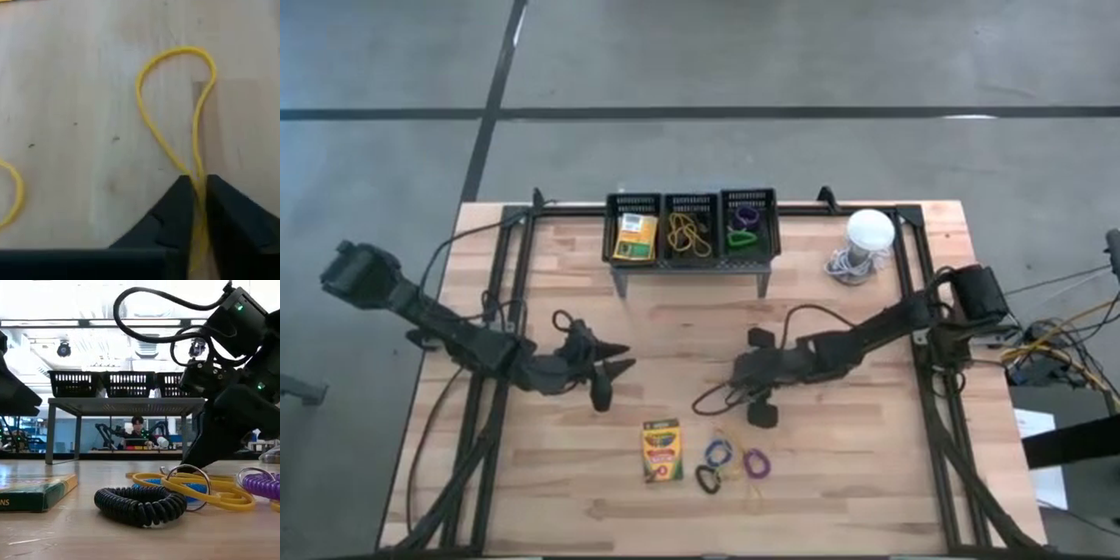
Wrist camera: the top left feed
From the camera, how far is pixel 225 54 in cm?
12.2

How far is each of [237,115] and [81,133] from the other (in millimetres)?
62

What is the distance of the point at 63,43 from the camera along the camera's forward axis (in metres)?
0.136

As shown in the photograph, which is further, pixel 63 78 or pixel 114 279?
pixel 63 78

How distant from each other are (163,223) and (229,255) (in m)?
0.022

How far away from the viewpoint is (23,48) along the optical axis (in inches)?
5.39

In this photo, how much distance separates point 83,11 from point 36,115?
0.057m

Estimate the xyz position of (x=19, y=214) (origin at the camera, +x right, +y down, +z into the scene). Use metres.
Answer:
(-0.042, 0.026, 0.107)

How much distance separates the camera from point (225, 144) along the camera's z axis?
0.106 meters

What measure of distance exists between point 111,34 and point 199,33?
0.040 m

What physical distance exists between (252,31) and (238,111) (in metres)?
0.042

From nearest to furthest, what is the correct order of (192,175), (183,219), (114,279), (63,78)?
(114,279), (183,219), (192,175), (63,78)

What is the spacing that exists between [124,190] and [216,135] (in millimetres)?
41

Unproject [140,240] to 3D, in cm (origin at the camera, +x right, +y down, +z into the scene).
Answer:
(0.0, 2.2, 6.1)

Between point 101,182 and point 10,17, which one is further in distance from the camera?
point 10,17

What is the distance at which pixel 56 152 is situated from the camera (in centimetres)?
11.5

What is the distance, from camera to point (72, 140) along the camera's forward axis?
0.381ft

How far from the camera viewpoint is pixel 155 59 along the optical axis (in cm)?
12.5

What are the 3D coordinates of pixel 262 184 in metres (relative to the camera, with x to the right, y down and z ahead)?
(0.044, 0.016, 0.098)

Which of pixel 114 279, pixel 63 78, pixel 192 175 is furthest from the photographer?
pixel 63 78

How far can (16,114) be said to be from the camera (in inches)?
4.87

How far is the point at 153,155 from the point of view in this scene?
0.109m

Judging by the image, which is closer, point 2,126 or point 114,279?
point 114,279
